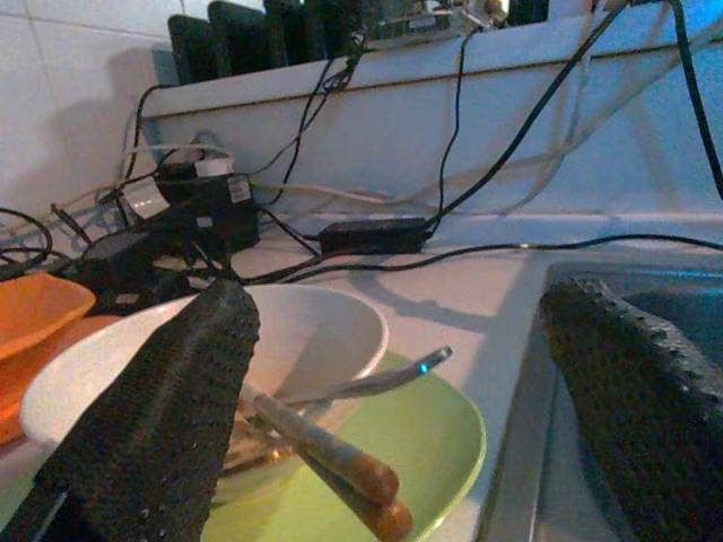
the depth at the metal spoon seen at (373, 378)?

It's roughly 0.171 m from the lens.

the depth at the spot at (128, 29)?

It's roughly 0.709 m from the lens.

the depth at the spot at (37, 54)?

It's roughly 0.600 m from the lens.

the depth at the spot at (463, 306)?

It's roughly 0.395 m from the lens.

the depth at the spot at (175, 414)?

It's roughly 0.065 m from the lens.

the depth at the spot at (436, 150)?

It's roughly 0.526 m from the lens.

